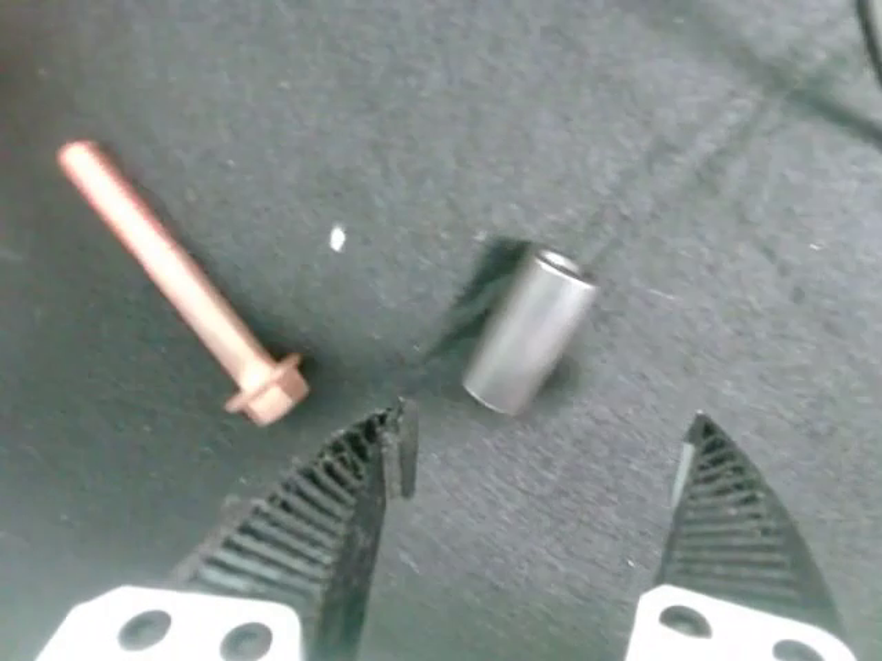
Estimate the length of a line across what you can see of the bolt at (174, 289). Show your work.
Real span ≈ 8.3 cm
Edge pixels: (66, 177), (290, 410)
Span in pixels = sqrt((290 - 66)^2 + (410 - 177)^2) = 323 px
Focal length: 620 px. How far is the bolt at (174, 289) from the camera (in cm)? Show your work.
Depth = focal length * real span / span in pixels = 620 * 8.3 / 323 = 15.9 cm
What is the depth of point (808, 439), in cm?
15.6
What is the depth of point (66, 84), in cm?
15.1
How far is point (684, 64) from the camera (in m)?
0.129
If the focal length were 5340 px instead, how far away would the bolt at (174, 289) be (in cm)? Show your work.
Depth = focal length * real span / span in pixels = 5340 * 8.3 / 323 = 137.2 cm
